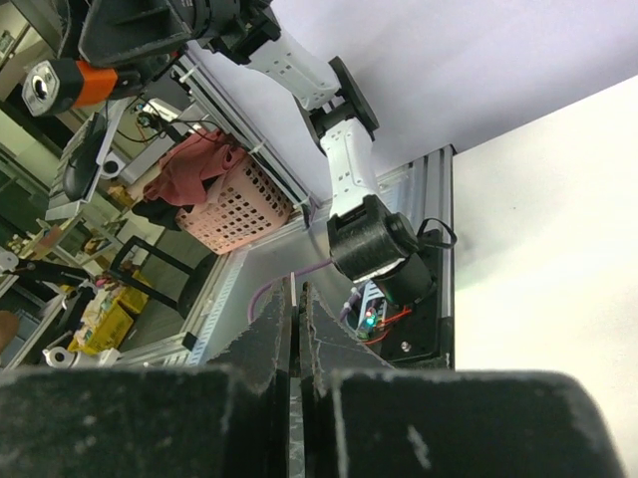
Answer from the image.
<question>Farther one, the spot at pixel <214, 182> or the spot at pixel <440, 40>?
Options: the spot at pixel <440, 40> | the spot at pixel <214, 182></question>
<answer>the spot at pixel <214, 182></answer>
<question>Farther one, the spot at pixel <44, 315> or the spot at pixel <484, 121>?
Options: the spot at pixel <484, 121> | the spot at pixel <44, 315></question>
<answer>the spot at pixel <44, 315></answer>
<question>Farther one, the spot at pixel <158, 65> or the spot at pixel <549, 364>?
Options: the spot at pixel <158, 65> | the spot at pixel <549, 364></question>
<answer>the spot at pixel <549, 364></answer>
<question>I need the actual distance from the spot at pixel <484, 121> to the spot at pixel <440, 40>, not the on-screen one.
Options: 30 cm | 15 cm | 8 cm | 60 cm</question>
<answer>15 cm</answer>
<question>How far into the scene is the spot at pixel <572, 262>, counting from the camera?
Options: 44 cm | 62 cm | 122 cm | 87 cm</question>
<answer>44 cm</answer>
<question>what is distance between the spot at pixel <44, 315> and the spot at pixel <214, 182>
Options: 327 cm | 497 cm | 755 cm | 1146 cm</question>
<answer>327 cm</answer>
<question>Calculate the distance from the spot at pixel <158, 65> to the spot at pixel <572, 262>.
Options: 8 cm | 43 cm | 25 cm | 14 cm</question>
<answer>43 cm</answer>
